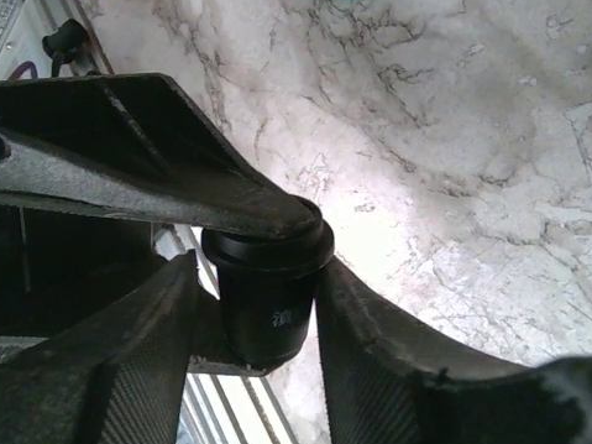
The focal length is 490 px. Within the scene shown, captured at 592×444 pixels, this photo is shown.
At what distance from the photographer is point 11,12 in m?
0.592

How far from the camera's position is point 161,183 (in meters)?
0.121

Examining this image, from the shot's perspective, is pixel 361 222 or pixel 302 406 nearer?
pixel 361 222

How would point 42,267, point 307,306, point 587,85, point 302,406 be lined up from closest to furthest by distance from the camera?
point 307,306, point 42,267, point 587,85, point 302,406

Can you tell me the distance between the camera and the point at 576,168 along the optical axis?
250 millimetres

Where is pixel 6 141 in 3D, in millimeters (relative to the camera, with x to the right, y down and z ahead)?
(-69, -19, 111)

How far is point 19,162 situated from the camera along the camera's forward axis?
0.113 m

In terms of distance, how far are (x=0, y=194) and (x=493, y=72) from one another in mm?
250

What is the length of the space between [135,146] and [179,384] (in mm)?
66

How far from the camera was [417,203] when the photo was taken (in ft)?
0.970

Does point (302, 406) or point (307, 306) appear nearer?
point (307, 306)

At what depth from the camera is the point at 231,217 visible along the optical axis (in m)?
0.117

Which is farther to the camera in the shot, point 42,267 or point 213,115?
point 213,115

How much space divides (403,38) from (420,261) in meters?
0.136

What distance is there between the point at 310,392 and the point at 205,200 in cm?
25.3

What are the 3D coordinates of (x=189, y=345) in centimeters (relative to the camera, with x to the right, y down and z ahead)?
(-2.9, 3.3, 12.9)

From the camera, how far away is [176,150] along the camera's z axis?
0.140m

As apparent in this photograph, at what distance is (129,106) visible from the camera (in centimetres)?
15.0

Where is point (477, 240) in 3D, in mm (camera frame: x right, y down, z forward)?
(100, 10, 276)

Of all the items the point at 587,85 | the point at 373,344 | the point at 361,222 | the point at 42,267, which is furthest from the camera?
the point at 361,222

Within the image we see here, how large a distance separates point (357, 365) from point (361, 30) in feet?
0.927

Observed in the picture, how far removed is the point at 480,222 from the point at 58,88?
22.4cm

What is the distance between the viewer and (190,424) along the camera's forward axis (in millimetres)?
403
